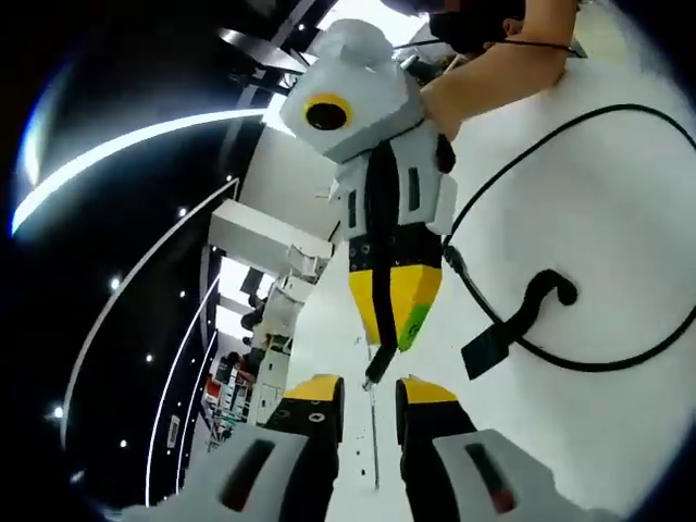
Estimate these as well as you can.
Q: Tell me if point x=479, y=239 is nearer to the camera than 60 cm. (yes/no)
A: yes
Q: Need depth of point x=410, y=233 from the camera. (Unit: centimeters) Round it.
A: 12 cm from the camera.
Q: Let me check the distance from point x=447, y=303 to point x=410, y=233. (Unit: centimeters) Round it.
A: I'd say 15 cm.
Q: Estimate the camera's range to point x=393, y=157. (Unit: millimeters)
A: The camera is 138 mm from point x=393, y=157.
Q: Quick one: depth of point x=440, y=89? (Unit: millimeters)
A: 141 mm or so.
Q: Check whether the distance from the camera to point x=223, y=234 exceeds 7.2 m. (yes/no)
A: no
